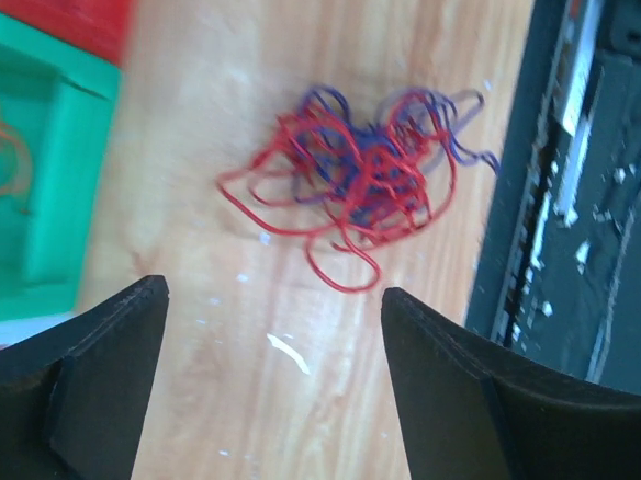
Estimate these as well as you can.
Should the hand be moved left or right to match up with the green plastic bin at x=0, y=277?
left
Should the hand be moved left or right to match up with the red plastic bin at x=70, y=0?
left
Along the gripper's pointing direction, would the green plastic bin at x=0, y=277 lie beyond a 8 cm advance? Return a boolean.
false
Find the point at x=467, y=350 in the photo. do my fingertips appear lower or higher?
higher
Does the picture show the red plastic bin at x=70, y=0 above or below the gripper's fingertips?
above
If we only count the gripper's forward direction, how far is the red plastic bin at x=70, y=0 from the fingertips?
11.8 cm
